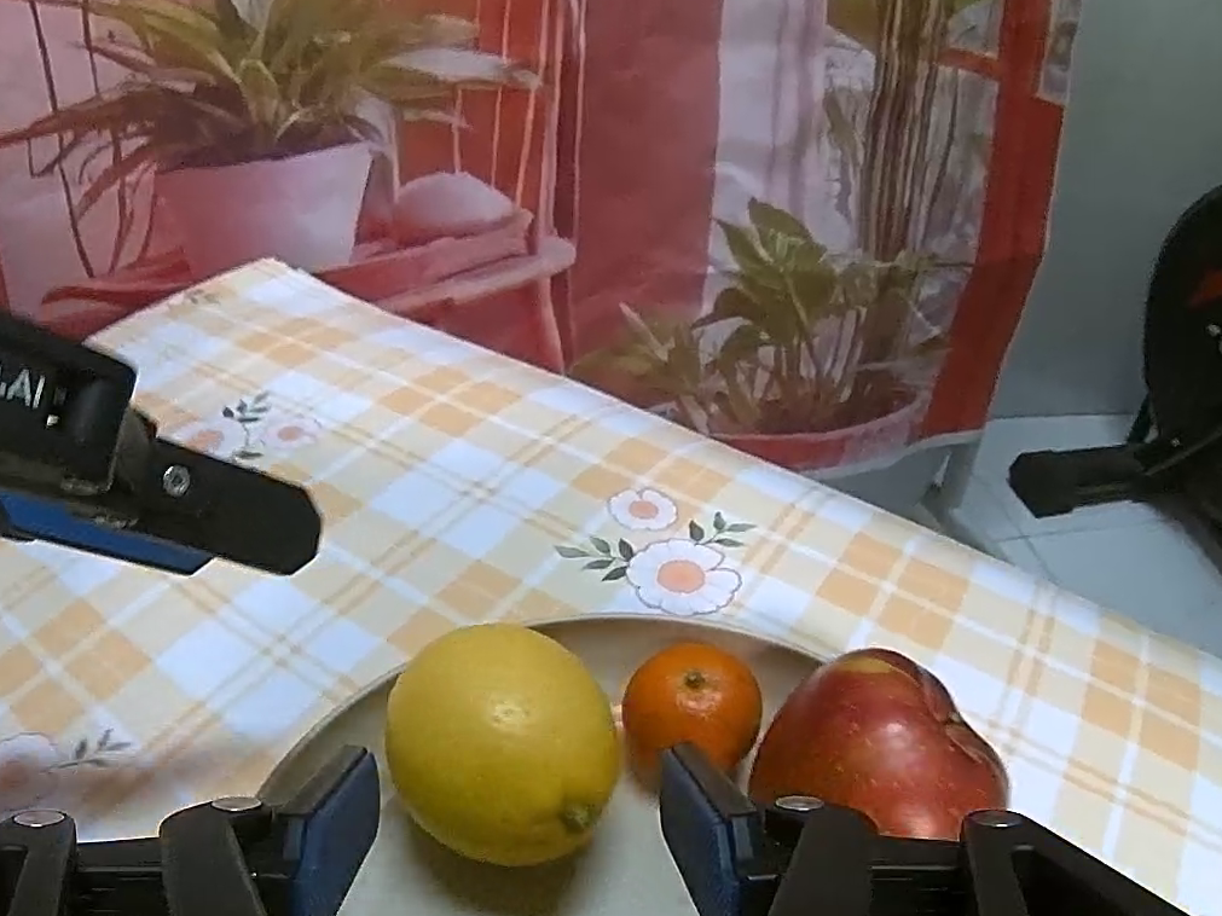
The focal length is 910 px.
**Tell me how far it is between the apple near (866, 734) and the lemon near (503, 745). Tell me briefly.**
About 0.080 meters, straight-line.

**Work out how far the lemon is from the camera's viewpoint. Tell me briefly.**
0.196 meters, roughly.

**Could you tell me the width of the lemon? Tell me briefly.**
Somewhere near 0.055 meters.

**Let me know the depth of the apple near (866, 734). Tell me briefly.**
Depth: 0.185 meters.

